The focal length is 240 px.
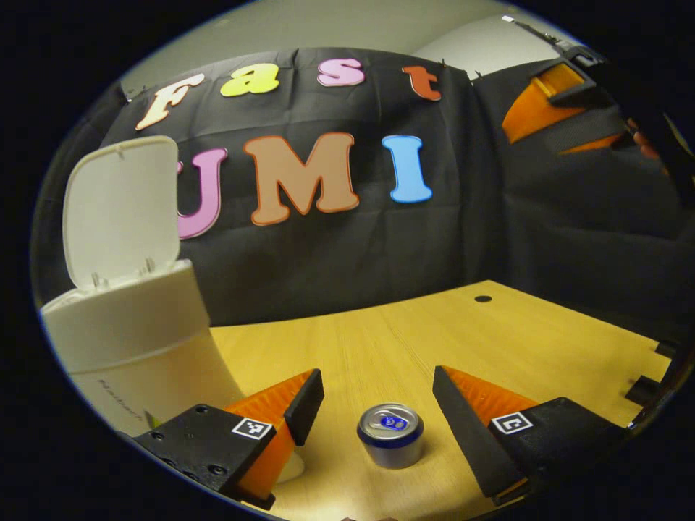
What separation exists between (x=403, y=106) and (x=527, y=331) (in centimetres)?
84.8

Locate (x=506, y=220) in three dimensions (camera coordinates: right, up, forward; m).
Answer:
(0.594, 0.177, 0.701)

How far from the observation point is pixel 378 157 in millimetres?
636

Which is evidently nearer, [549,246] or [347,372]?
[347,372]

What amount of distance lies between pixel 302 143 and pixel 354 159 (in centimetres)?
16.7

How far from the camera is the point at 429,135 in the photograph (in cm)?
63.5

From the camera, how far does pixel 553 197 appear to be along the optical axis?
1.715 feet

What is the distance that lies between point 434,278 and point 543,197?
0.532 m

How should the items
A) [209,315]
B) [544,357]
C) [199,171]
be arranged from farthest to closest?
[209,315] > [199,171] > [544,357]

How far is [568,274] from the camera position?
1.793ft

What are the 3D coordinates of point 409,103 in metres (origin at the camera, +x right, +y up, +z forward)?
(0.195, 0.631, 0.607)

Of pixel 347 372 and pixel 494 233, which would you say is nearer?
pixel 347 372

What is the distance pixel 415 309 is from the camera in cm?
59.9

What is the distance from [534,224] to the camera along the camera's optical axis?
59.0 centimetres

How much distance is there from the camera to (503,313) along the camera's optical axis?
45.9 centimetres

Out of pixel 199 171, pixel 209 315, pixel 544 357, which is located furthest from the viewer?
pixel 209 315

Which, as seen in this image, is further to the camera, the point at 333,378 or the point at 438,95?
the point at 438,95

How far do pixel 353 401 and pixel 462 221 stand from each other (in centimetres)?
68.5

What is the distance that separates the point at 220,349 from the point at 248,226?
38.8cm

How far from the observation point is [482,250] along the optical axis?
0.721 m

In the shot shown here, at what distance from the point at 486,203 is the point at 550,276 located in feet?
1.290

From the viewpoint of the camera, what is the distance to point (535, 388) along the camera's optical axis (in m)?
0.200

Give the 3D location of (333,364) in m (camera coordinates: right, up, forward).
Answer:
(-0.033, -0.228, 0.403)
